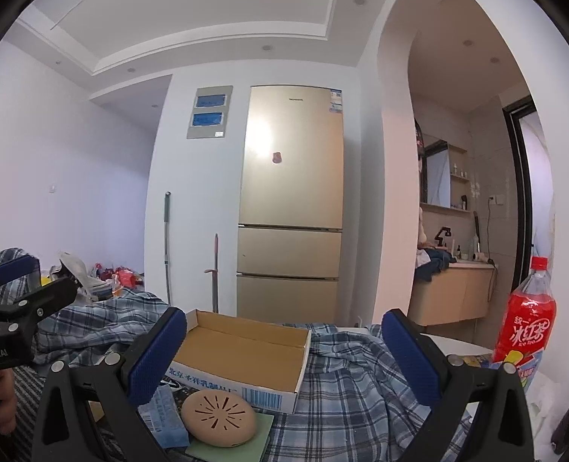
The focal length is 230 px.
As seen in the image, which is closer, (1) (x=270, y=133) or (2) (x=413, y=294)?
(1) (x=270, y=133)

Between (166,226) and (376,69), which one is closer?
(376,69)

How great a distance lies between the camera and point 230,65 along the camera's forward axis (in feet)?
5.42

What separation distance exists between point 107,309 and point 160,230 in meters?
1.48

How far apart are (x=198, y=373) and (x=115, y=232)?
3326 millimetres

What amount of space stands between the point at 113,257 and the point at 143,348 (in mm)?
3469

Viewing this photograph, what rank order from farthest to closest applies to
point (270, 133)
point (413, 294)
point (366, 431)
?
point (413, 294) > point (270, 133) > point (366, 431)

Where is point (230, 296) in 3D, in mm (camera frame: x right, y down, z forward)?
(-407, 487, 1661)

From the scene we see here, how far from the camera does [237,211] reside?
165.8 cm

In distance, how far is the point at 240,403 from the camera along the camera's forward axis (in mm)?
199

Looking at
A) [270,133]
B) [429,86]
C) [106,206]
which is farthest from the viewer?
[106,206]

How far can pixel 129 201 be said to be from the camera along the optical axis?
9.513ft

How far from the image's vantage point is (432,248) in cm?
124.6

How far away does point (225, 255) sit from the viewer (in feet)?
5.44

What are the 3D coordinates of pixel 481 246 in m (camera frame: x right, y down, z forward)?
(1.701, 0.103, 1.455)

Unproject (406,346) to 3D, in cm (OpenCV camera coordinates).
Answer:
(5.1, 4.8, 7.8)

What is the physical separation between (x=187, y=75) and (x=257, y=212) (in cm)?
163.8

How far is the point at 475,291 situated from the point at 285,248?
53.97 inches

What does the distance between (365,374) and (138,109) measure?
3.44m

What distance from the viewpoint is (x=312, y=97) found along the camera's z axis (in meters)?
1.13

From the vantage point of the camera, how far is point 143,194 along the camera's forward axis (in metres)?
3.19

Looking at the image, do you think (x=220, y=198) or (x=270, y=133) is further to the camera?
(x=220, y=198)

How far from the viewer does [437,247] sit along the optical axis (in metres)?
1.28
